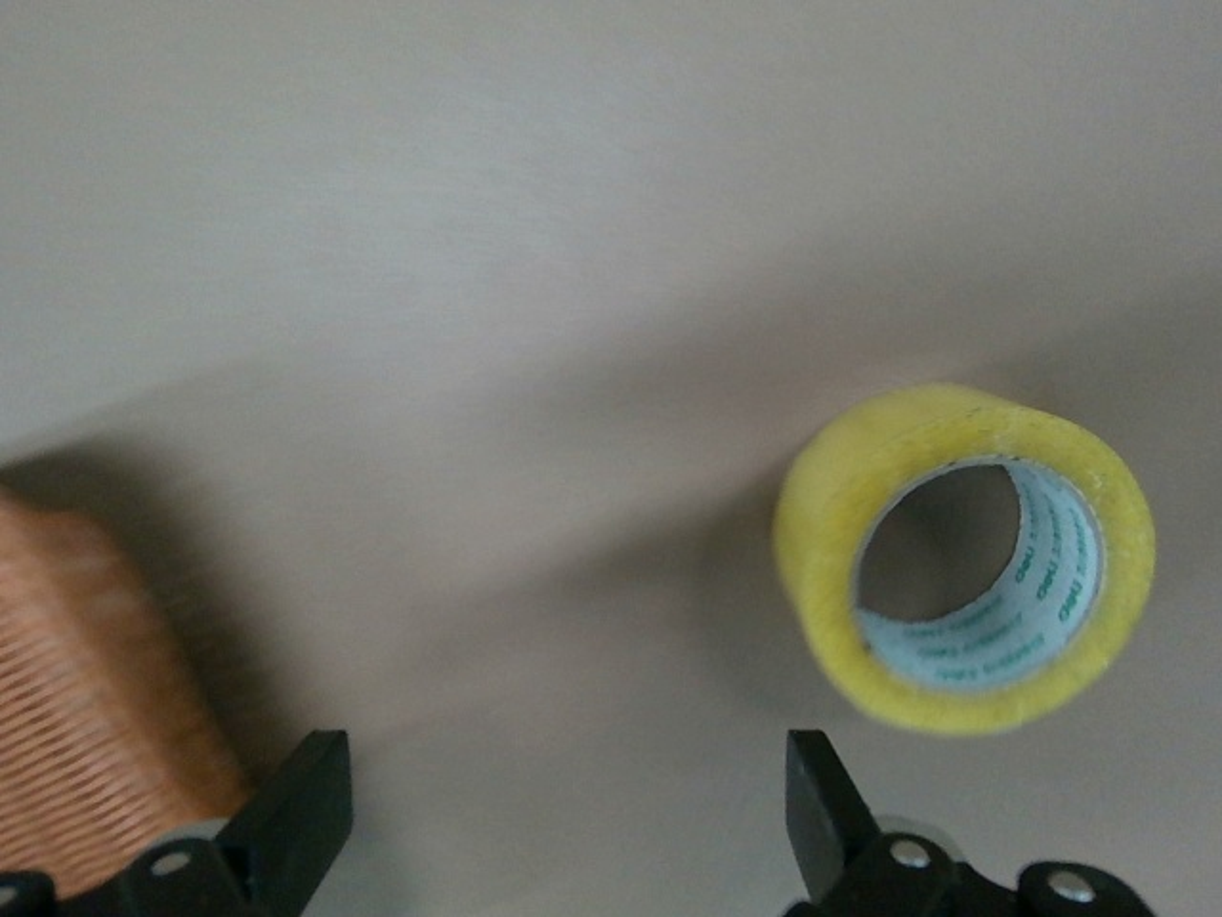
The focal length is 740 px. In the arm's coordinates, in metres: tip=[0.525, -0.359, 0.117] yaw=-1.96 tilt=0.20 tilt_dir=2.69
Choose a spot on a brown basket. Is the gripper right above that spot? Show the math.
Brown basket: at (96, 707)
Going straight down, the gripper lands at: (593, 545)
Error right in the image ≈ -0.147 m
Error up in the image ≈ -0.022 m
Image right, in the arm's axes = (cos(yaw), sin(yaw)) = (cos(-1.96), sin(-1.96)) = (-0.379, -0.925)
Image up, in the arm's axes = (-sin(yaw), cos(yaw)) = (0.925, -0.379)
Move = error right * image right + error up * image up = -0.147 * (-0.379, -0.925) + (-0.022) * (0.925, -0.379) = (0.035, 0.144) m
Goal = tip + move = (0.525, -0.359) + (0.035, 0.144) = (0.560, -0.215) m
Distance to move = sqrt(0.035^2 + 0.144^2) = 0.148 m
Lined up (within 0.02 m)? 0.148 >= 0.02, so no
